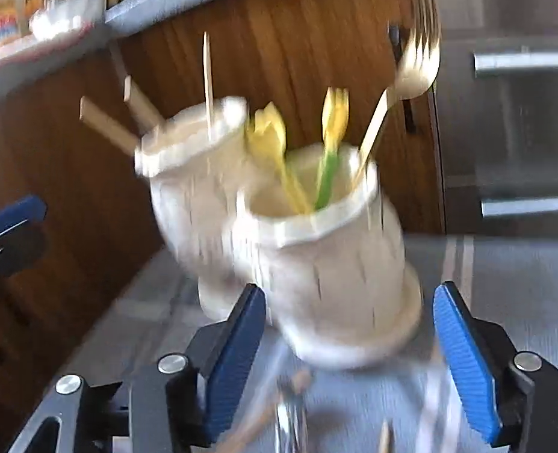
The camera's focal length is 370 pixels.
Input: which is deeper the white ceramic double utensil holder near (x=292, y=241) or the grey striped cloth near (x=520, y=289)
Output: grey striped cloth
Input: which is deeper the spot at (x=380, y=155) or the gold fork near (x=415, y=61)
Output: spot at (x=380, y=155)
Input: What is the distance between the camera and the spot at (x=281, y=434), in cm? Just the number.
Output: 20.9
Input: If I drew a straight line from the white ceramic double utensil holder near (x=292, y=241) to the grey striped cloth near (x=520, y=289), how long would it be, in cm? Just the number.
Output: 17.7
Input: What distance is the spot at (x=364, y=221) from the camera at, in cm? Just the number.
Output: 18.0
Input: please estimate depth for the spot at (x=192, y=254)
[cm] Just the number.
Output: 24.0
